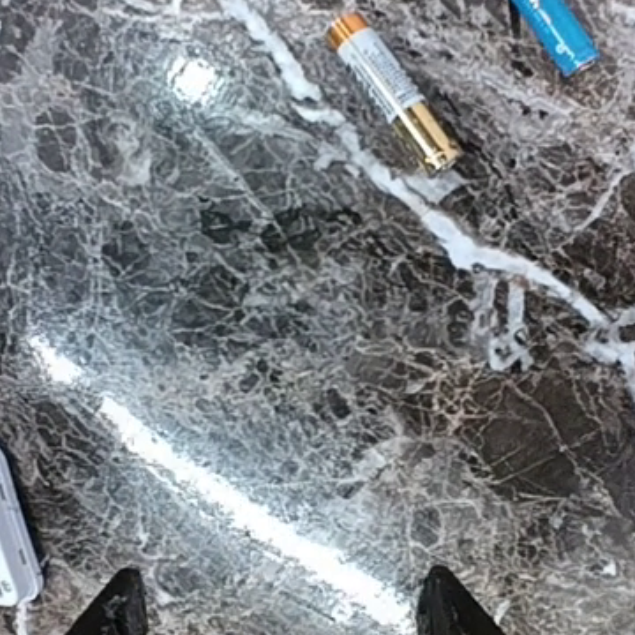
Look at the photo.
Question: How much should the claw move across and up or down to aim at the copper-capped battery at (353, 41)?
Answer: 16mm to the right, 83mm up.

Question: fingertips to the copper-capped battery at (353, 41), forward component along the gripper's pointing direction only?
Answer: 79mm.

